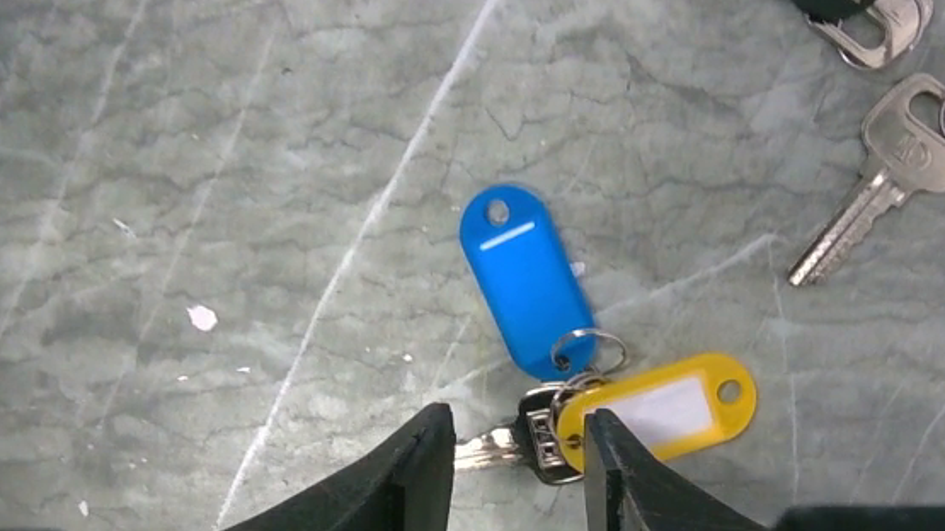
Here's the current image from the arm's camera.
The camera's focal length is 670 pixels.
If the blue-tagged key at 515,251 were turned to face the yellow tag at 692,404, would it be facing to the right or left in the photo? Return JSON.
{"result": "right"}
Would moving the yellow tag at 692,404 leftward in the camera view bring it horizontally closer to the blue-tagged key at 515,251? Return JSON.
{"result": "yes"}
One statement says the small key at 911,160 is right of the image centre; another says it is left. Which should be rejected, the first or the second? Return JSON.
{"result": "the second"}
